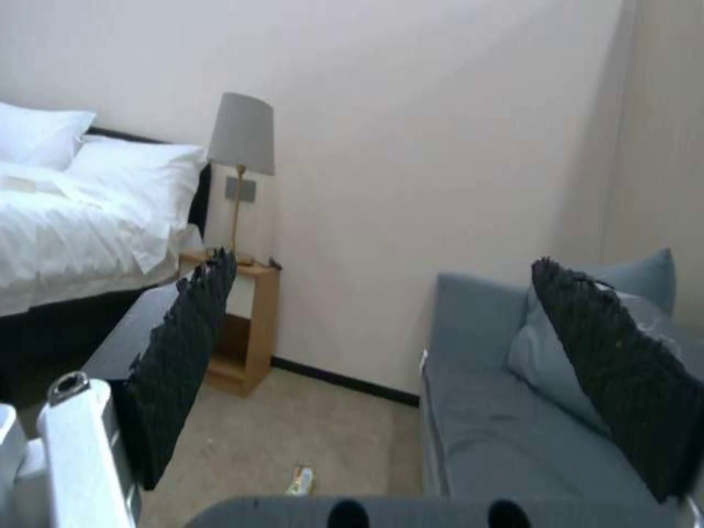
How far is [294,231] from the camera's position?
1957mm

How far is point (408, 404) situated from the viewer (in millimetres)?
1920

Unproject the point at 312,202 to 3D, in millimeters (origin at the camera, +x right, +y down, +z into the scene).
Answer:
(-219, -257, 1940)

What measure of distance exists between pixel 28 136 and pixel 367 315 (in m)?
1.885

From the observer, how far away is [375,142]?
187.9 cm

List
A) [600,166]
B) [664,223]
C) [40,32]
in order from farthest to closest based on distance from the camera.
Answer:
[40,32], [600,166], [664,223]

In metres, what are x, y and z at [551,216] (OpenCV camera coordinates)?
(0.996, -0.182, 1.780)

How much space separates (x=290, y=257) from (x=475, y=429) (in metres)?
1.255

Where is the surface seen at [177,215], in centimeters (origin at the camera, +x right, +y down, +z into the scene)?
(-86.0, -18.1, 174.5)

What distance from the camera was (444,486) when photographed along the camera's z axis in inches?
30.72

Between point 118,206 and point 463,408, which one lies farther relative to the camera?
point 118,206

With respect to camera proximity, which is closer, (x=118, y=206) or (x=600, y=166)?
(x=118, y=206)

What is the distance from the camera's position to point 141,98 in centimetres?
202.4

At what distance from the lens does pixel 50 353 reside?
1.264 m

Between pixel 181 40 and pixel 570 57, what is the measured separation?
2.045 m

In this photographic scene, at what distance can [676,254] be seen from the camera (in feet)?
4.170

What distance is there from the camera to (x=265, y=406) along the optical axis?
159.7cm

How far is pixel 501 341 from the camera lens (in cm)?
166.3

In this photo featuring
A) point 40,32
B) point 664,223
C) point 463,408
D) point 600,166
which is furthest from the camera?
point 40,32

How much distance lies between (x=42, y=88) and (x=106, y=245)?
4.837 feet

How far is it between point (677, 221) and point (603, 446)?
2.400 feet

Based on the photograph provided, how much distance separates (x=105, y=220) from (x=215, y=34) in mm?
1080

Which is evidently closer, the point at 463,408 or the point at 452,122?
the point at 463,408
